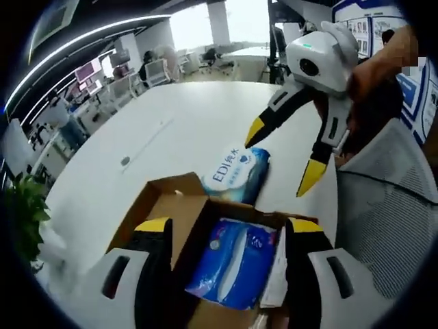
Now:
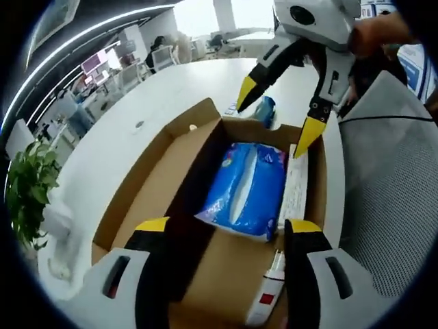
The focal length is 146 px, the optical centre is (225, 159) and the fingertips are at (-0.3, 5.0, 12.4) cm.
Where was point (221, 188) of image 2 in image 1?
[209, 270]
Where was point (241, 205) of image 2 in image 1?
[228, 287]
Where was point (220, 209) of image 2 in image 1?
[209, 289]
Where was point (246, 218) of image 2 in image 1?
[233, 296]
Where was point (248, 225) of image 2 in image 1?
[234, 302]
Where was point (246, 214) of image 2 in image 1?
[233, 293]
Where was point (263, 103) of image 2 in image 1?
[258, 163]
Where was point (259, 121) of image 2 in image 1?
[250, 198]
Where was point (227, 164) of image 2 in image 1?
[215, 246]
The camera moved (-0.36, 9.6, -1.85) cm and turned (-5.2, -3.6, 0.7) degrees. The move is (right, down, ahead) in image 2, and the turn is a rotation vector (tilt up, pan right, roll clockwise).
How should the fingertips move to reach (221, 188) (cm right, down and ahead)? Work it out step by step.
Match in image 1: (209, 270)
Lens distortion: too large to triangulate
Depth ~ 18.0 cm
Right of the camera = (x - centre x) * depth / focal length = (221 - 225) * 18.0 / 146 = -0.5 cm
Down from the camera = (y - centre y) * depth / focal length = (188 - 159) * 18.0 / 146 = 3.6 cm
From the fingertips = (right, down, depth) - fingertips = (-0.5, 3.6, 18.0) - (-0.3, 5.0, 12.4) = (-0.2, -1.4, 5.6) cm
Would closing now pinch that exact spot? no
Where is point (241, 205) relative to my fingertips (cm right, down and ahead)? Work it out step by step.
Match in image 1: (228, 287)
Lens distortion: too large to triangulate
Depth ~ 16.1 cm
Right of the camera ~ 1.8 cm
Down from the camera ~ 5.3 cm
From the fingertips = (right, down, depth) - fingertips = (1.8, 5.3, 16.1) - (-0.3, 5.0, 12.4) = (2.1, 0.3, 3.7) cm
Would closing now pinch that exact spot? no
